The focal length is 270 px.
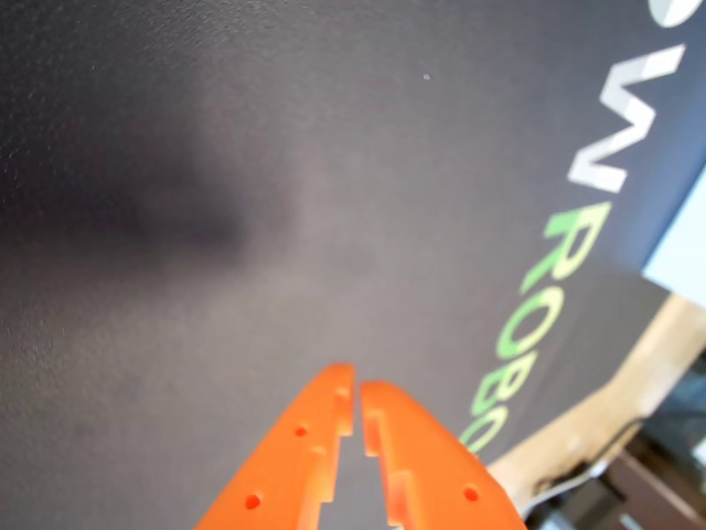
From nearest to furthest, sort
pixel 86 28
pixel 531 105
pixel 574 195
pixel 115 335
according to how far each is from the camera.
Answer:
1. pixel 86 28
2. pixel 115 335
3. pixel 531 105
4. pixel 574 195

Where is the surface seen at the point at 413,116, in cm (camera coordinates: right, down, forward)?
(5.3, -11.5, 21.0)

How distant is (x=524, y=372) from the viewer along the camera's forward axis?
53.2cm

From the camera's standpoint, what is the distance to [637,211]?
1.498 feet

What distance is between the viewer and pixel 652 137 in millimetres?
385

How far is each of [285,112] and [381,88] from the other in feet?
0.237

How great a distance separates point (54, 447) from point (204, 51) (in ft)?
0.929

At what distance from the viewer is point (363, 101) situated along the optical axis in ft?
0.620

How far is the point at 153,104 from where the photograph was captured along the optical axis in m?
0.141

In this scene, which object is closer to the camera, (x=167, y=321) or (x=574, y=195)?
(x=167, y=321)

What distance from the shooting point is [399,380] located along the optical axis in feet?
1.174

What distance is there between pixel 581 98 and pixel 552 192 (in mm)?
101

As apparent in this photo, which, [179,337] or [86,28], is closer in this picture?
[86,28]

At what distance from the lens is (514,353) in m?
0.481

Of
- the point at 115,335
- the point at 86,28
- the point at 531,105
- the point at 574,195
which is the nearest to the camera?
the point at 86,28

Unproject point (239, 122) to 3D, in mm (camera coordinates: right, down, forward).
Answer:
(-63, -85, 161)

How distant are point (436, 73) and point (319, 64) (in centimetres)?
9.5

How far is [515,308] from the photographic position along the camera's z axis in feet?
1.358

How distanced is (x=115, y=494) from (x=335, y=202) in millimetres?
312

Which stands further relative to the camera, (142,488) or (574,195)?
(574,195)

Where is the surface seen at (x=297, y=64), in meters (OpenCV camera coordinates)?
(-0.029, -0.120, 0.163)

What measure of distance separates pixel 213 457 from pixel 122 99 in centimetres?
29.8

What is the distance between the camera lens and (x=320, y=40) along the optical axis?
6.41 inches
